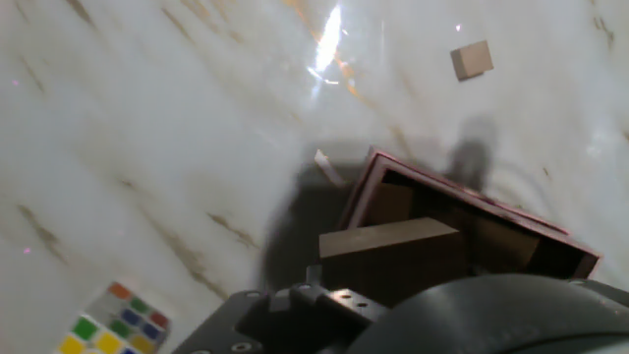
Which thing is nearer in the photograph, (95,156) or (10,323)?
(95,156)

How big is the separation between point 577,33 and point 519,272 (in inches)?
7.13

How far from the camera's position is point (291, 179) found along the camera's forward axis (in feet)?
1.125

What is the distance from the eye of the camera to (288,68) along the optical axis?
0.327 m

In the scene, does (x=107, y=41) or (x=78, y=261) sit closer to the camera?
(x=107, y=41)

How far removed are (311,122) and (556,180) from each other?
19.3 centimetres

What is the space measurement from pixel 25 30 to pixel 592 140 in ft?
1.396

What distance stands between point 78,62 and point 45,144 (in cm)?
6.7

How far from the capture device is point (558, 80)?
0.326 metres

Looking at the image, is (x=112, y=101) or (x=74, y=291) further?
(x=74, y=291)

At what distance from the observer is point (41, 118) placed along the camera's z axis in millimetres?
334

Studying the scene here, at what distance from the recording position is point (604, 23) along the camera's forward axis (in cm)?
31.8

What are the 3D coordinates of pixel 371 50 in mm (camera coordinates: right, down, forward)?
(37, -93, 323)

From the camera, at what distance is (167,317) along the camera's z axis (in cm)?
36.5

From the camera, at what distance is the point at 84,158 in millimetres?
340

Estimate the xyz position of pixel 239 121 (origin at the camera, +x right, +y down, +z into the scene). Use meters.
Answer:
(-0.061, -0.043, 0.335)

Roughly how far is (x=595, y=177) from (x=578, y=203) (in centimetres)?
2.3

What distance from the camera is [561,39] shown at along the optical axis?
320 mm

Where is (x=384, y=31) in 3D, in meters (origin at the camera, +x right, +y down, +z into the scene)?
(0.046, -0.106, 0.321)

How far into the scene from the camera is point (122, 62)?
326 millimetres

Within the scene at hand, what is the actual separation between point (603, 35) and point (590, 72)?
2.7 cm
